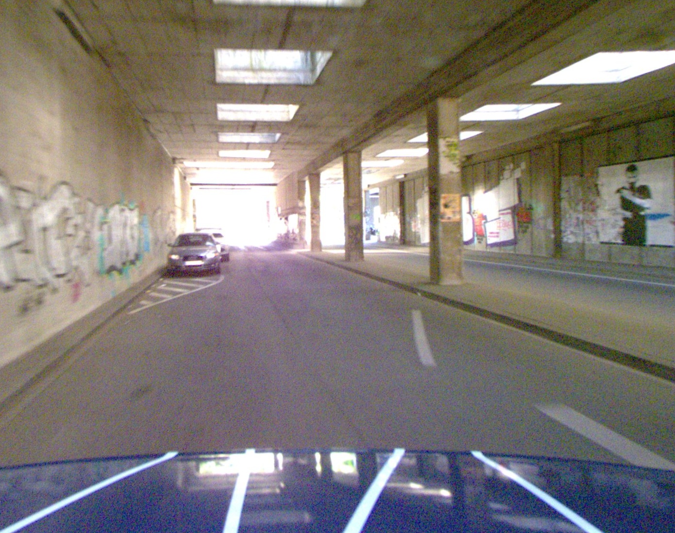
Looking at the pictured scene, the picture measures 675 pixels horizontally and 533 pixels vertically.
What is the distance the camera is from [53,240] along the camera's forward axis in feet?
18.5

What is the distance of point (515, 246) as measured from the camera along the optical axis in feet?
72.0

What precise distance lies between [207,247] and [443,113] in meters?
8.57

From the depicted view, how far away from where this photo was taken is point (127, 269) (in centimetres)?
1026

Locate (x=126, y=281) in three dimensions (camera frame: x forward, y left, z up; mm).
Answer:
(10087, 5240, -408)

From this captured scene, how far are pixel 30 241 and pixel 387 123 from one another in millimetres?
10013

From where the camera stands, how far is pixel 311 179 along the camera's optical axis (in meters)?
23.5

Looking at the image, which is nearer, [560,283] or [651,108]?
[560,283]

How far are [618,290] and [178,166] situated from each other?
18435 millimetres

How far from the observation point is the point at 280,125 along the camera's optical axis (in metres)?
13.9

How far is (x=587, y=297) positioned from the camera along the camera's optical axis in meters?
10.7

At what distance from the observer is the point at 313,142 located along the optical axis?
1714 centimetres

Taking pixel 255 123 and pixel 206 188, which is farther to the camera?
pixel 206 188

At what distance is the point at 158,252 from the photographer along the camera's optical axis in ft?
50.4

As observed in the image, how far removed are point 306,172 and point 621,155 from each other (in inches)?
545

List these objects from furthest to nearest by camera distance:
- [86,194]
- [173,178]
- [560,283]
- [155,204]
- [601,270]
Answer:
1. [173,178]
2. [601,270]
3. [155,204]
4. [560,283]
5. [86,194]

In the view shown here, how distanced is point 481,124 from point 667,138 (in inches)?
195

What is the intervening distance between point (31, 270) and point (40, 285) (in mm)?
337

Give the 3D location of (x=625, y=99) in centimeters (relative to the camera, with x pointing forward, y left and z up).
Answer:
(1368, -767, 468)

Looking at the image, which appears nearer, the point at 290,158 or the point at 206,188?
the point at 290,158

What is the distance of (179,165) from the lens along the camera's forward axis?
855 inches

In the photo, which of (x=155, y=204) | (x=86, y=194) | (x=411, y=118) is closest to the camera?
(x=86, y=194)

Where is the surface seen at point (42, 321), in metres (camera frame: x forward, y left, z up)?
(5.30, 3.94, -0.77)
